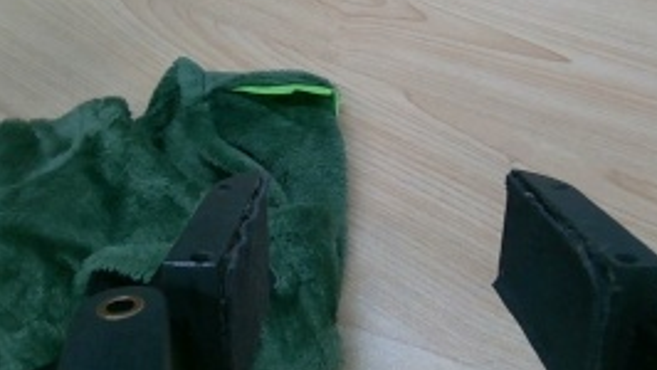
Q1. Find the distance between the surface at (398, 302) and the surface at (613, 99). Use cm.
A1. 12.5 centimeters

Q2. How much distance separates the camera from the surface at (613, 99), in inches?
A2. 8.6 inches

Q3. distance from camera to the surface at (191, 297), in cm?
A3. 7.1 centimeters

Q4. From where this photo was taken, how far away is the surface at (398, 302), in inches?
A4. 7.2 inches

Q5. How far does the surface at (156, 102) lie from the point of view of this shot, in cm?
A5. 24.2 centimeters

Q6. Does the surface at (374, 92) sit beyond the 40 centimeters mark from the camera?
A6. No

